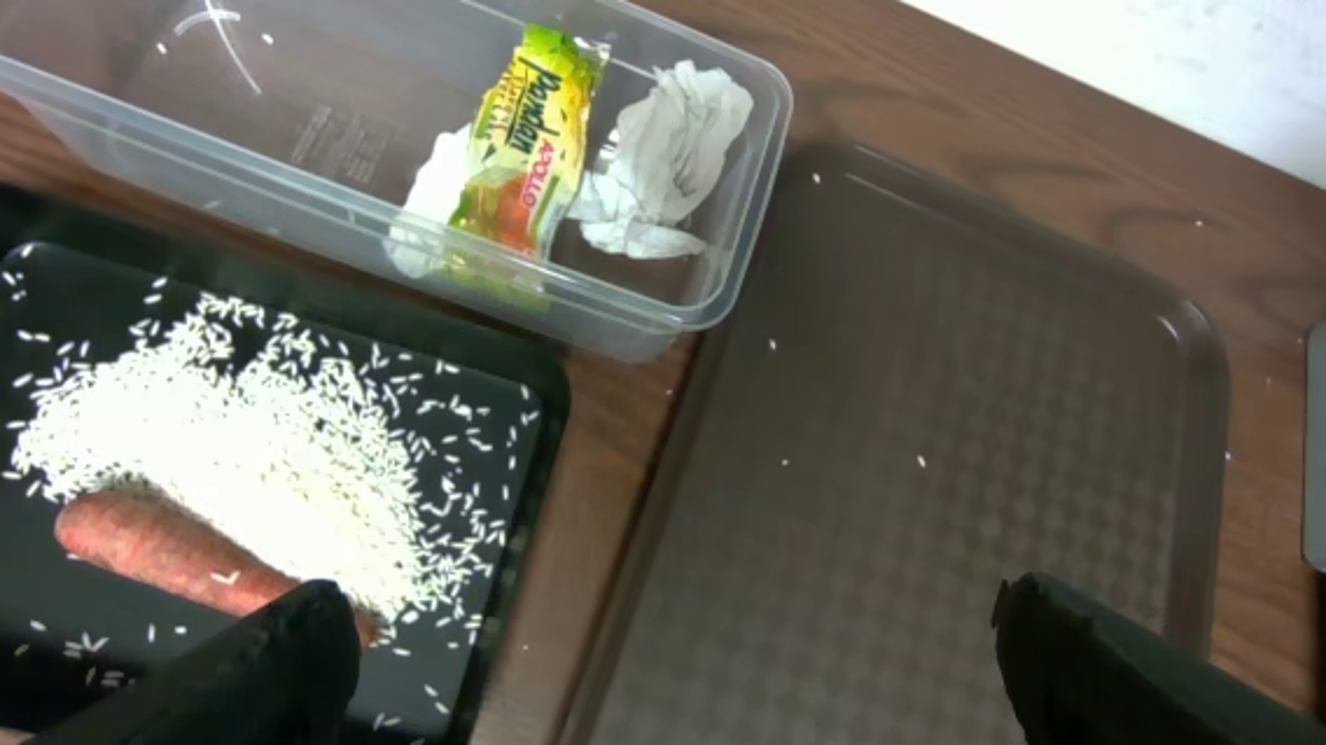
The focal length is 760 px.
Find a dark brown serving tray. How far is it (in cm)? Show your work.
Pixel: (948, 433)
Edge pixels: (668, 442), (1207, 639)
Apparent span = √((1207 − 668)² + (639 − 442)²) = 574 px
Real span ≈ 30.6 cm
Distance = focal length × real span / apparent span = 760 × 30.6 / 574 = 40.5 cm
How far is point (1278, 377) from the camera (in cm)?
46.7
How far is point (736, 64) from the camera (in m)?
0.332
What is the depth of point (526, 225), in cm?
35.6
